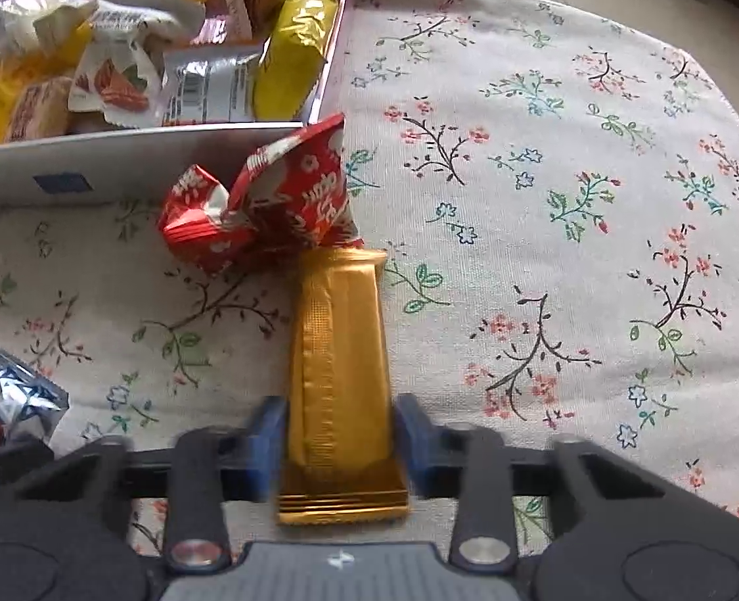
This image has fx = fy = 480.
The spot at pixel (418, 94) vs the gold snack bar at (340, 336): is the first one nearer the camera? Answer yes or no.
no
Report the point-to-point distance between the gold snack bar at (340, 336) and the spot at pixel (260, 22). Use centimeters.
approximately 18.0 cm
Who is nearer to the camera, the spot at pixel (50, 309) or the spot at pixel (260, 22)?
the spot at pixel (50, 309)
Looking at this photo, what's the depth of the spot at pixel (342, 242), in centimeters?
approximately 19.8 cm
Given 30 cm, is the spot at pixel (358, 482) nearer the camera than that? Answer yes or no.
yes
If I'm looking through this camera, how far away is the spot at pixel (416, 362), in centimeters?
approximately 18.1 cm
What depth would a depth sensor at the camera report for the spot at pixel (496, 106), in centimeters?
approximately 25.1 cm
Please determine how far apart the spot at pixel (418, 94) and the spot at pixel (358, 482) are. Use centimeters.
approximately 20.7 cm
